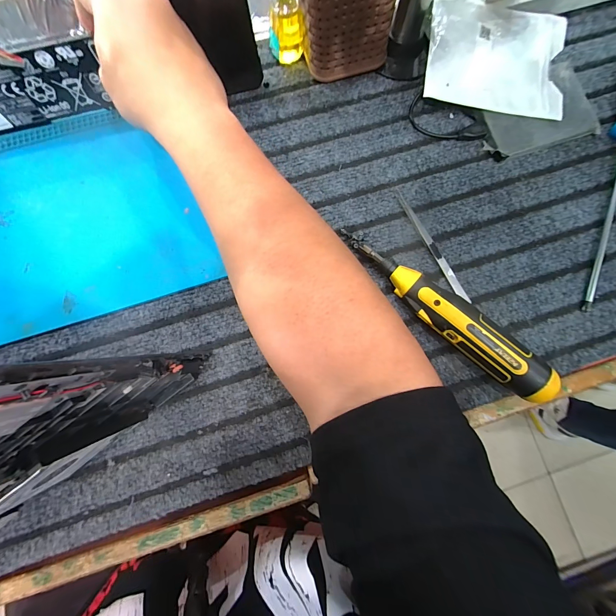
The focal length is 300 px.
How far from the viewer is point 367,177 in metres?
0.311

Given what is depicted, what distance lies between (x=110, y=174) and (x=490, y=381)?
0.425m

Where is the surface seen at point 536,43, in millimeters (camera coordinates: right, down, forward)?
(245, -284, 309)

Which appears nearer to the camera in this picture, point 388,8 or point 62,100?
point 388,8

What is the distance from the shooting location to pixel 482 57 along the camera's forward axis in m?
0.305

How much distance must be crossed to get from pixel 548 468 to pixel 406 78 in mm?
1228

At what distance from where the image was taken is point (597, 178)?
311 mm

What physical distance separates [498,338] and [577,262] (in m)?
0.139

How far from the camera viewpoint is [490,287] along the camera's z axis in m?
0.292

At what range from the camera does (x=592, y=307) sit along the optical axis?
11.42 inches

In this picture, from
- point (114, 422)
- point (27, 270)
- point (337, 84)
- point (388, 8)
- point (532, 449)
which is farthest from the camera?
point (532, 449)

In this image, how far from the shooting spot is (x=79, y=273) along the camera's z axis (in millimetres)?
297

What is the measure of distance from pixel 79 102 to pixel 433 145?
0.363 metres

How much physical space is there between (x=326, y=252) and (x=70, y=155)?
11.85 inches

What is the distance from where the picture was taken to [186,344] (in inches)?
11.35

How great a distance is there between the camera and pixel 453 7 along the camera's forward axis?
0.299 meters

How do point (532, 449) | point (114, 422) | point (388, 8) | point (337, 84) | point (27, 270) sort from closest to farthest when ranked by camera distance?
1. point (114, 422)
2. point (388, 8)
3. point (27, 270)
4. point (337, 84)
5. point (532, 449)

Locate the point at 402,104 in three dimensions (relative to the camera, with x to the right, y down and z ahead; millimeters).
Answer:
(105, -224, 323)

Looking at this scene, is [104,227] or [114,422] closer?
[114,422]

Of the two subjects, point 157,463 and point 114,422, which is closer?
point 114,422

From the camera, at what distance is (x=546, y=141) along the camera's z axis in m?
0.306

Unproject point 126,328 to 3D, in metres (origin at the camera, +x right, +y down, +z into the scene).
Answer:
(-0.171, 0.019, 0.292)

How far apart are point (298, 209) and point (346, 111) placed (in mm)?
190
